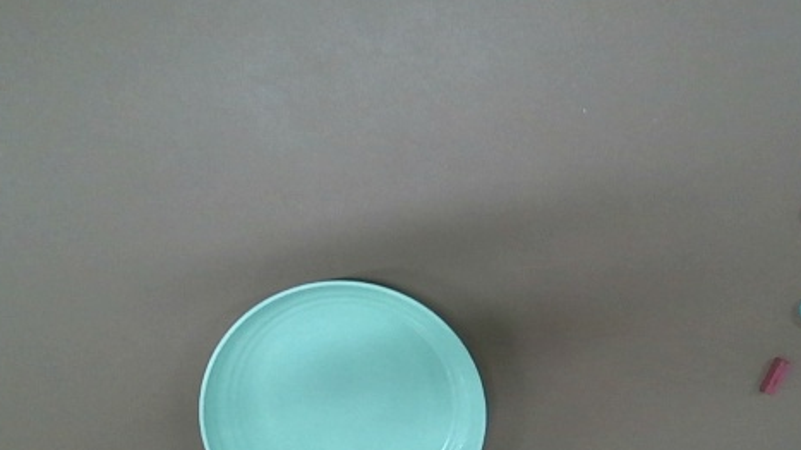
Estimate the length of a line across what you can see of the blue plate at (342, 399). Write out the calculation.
True size ≈ 19.7 cm
Edges: (201, 413), (486, 413)
Size in the image = 486 − 201 = 285 px
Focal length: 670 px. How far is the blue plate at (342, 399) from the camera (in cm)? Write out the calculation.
Depth = focal length × true size / size in the image = 670 × 19.7 / 285 = 46.3 cm
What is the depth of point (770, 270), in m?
0.472
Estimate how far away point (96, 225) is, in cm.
44.8
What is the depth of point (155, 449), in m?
0.486
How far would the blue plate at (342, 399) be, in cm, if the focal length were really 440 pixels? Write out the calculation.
Depth = focal length × true size / size in the image = 440 × 19.7 / 285 = 30.4 cm
